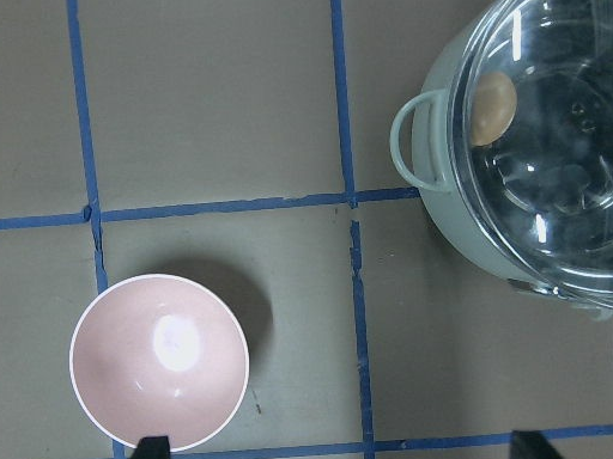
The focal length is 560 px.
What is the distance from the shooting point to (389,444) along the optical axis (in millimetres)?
524

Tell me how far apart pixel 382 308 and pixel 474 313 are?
0.086 meters

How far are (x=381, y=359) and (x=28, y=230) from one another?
35.4 centimetres

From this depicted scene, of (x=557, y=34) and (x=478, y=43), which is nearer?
(x=478, y=43)

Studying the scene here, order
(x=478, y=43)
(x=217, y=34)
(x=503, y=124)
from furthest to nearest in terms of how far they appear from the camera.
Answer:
(x=217, y=34), (x=503, y=124), (x=478, y=43)

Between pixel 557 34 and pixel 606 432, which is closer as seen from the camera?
pixel 557 34

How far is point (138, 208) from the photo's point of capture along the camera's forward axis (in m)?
0.516

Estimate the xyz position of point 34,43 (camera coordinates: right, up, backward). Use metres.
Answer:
(-0.250, 0.171, -0.510)

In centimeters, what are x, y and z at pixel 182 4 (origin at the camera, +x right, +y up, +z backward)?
(-11.2, 20.5, -50.8)

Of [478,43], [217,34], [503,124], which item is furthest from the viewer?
[217,34]

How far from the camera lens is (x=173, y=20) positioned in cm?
50.9

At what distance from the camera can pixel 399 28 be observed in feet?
1.671

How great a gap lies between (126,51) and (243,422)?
363 millimetres

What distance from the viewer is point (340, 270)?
0.518 metres

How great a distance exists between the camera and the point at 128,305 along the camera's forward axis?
47.8 centimetres

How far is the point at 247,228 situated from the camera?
51.7cm

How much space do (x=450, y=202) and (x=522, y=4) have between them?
5.54 inches

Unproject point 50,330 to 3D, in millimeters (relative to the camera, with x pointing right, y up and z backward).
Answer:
(-244, -96, -520)

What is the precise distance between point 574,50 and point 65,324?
50.9 cm

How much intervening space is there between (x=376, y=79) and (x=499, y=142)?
12.4cm

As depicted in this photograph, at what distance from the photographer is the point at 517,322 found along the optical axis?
1.703 feet

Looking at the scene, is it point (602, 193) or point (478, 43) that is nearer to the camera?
point (478, 43)

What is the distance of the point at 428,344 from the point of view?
0.520m
